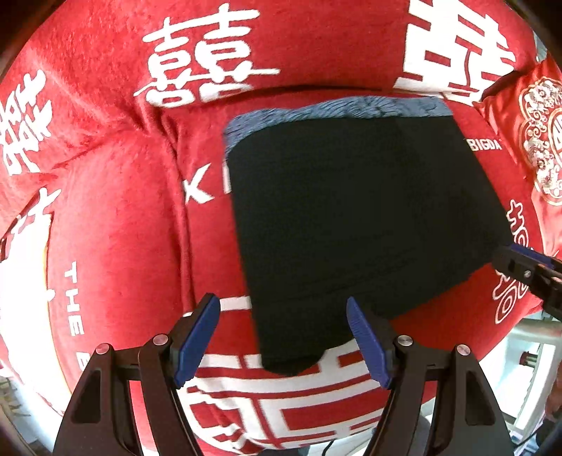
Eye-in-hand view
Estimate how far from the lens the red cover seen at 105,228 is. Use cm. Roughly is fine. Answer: 21 centimetres
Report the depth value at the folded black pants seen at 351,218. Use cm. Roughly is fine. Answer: 14 centimetres
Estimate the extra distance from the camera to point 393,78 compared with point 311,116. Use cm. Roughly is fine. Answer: 6 centimetres
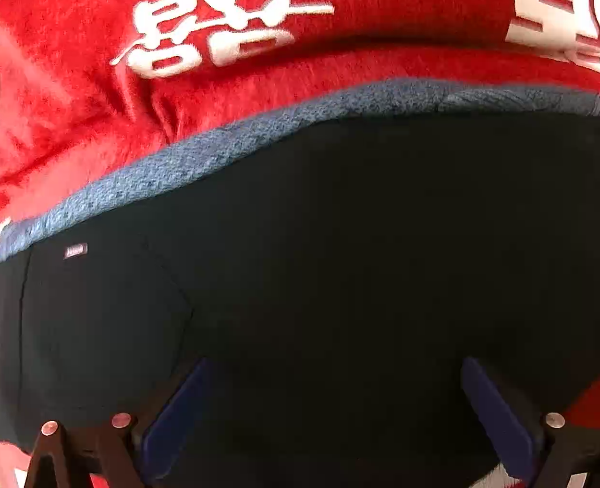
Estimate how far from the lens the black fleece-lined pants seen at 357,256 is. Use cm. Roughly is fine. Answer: 12 centimetres
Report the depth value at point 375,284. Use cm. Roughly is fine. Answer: 11 centimetres
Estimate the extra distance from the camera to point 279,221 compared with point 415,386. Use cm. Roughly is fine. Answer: 3 centimetres
